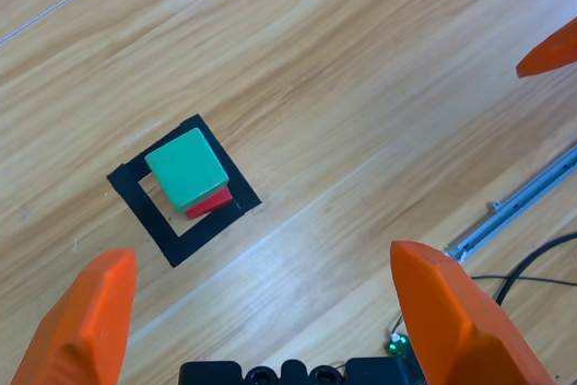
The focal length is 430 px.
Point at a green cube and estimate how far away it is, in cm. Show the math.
Position in the image: (189, 173)
Edges: (170, 141), (205, 199)
Size in pixels = √((205 - 170)² + (199 - 141)²) = 68 px
Actual size ≈ 5.0 cm
Distance from the camera = focal length × actual size / size in pixels = 430 × 5.0 / 68 = 31.6 cm
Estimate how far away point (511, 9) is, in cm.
43.8
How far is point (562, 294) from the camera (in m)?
0.431
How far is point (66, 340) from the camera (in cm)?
9.1
